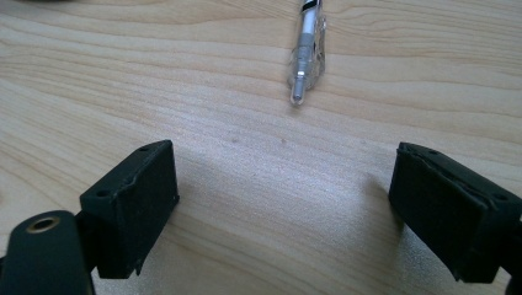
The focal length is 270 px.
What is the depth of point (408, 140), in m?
0.112
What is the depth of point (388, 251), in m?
0.092
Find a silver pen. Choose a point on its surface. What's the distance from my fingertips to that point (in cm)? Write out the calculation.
Where the fingertips would meet: pixel (281, 162), depth ≈ 11.2 cm
Silver pen: pixel (307, 59), depth ≈ 12.0 cm
Ahead = object depth − fingertip depth = 12.0 − 11.2 = 0.8 cm
Right of the fingertips ≈ 1.2 cm
Down from the fingertips ≈ -4.6 cm
Straight-line distance = √(ahead² + right² + down²) = √(0.8² + 1.2² + (-4.6)²) = 4.8 cm
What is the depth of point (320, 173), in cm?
10.5
